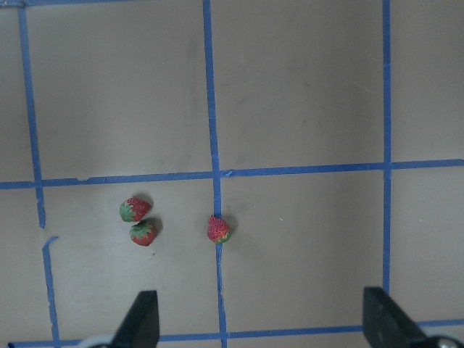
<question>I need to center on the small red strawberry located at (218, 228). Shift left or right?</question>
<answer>Left</answer>
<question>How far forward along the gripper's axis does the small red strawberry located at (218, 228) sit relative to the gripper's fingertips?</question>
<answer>0.284 metres</answer>
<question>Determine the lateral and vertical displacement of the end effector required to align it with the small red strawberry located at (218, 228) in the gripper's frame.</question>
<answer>0.034 metres to the left, then 0.042 metres down</answer>
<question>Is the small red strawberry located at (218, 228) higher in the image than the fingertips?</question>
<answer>Yes</answer>
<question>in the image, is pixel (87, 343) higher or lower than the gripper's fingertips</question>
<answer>Lower</answer>
